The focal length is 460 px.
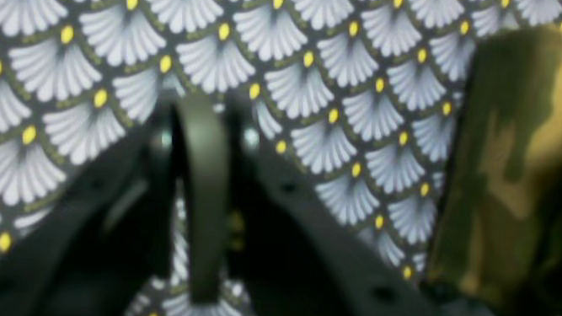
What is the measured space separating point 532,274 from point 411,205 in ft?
0.166

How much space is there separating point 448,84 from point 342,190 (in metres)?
0.073

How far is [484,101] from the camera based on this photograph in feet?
0.723

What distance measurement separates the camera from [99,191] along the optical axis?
3.14 inches

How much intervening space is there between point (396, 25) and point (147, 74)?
0.116 metres

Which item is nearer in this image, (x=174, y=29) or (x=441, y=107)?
(x=174, y=29)

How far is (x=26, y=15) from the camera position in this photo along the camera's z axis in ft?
0.491

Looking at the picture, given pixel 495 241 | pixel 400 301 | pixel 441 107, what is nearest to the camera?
pixel 400 301

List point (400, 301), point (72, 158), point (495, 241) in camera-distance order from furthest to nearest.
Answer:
point (495, 241) → point (72, 158) → point (400, 301)

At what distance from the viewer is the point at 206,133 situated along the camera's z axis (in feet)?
0.317

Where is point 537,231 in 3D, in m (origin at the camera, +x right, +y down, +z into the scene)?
(0.097, 0.028, 0.200)

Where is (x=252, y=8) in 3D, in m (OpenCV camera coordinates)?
(-0.012, -0.061, 0.187)

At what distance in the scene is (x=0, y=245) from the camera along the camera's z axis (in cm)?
14.7

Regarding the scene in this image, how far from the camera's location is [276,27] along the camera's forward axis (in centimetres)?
19.1

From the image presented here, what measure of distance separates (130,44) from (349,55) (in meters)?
0.094

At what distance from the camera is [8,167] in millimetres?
148

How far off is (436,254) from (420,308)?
15.6 cm

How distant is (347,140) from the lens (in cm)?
20.7

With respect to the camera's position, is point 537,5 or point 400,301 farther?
point 537,5

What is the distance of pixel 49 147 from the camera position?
154 millimetres

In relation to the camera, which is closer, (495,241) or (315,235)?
(315,235)

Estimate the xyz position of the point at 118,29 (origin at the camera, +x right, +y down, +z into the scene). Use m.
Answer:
(-0.061, -0.049, 0.163)

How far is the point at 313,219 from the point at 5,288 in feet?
0.160
